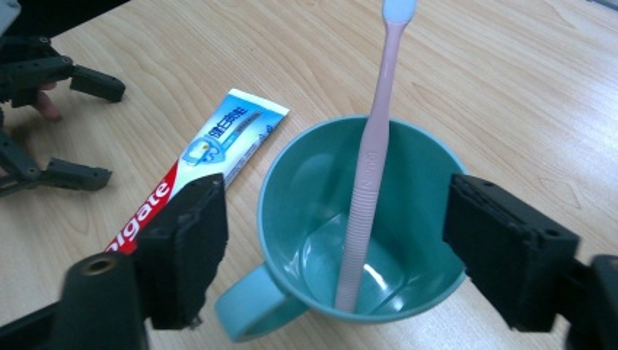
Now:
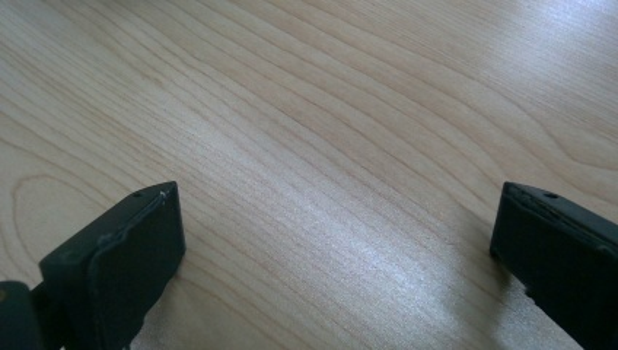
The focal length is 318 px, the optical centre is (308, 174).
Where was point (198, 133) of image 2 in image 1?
out of view
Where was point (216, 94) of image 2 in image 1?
out of view
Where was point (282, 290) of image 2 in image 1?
out of view
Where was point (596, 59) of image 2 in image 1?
out of view
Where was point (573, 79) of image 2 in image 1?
out of view
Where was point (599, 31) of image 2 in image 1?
out of view
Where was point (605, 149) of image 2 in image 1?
out of view
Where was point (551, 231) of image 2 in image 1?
on the gripper
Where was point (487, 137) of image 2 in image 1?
out of view
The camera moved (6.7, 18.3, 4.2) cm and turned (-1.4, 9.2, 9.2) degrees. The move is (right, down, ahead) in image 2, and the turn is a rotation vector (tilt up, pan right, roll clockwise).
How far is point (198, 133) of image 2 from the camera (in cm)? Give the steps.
In image 1: out of view, so can't triangulate
Depth: about 11.6 cm
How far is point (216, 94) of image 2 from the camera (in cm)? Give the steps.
In image 1: out of view, so can't triangulate
Depth: about 12.4 cm
